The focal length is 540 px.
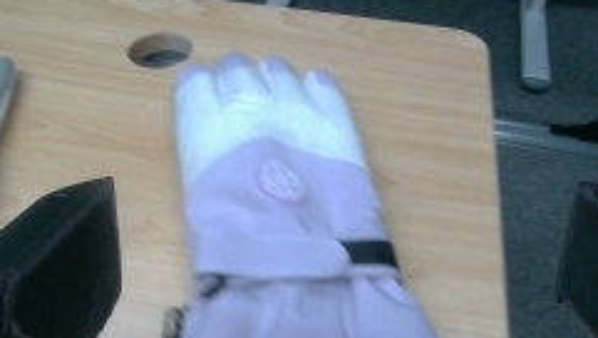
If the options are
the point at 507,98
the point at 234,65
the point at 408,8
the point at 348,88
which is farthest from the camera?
the point at 408,8

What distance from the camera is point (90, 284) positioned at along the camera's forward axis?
0.081m

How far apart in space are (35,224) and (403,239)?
0.799ft

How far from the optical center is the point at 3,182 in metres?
0.317

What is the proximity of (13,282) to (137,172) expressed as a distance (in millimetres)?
273

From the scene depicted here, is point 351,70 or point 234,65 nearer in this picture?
point 234,65

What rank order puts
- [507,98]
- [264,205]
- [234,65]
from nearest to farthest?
[264,205] → [234,65] → [507,98]

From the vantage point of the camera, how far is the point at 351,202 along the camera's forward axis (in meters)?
0.274

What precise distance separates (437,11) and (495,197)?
1.478 metres

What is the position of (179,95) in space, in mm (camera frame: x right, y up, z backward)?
(-75, 46, -338)

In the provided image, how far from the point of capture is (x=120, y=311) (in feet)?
0.851

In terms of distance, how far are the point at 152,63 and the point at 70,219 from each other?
35.3 cm

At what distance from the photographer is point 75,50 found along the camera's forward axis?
417mm

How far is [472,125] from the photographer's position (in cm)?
36.7

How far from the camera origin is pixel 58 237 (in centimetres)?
7.1

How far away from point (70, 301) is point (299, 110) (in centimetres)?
24.8

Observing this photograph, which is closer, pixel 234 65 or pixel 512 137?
pixel 234 65

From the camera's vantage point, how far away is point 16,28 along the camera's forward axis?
1.435ft

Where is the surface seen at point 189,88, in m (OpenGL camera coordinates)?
(-0.068, 0.050, -0.337)

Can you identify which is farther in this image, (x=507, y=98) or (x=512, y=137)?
(x=507, y=98)

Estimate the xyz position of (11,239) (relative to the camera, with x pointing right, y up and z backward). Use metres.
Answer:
(-0.038, -0.009, -0.070)

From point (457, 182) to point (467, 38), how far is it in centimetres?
16.7

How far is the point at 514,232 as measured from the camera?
107.8 centimetres
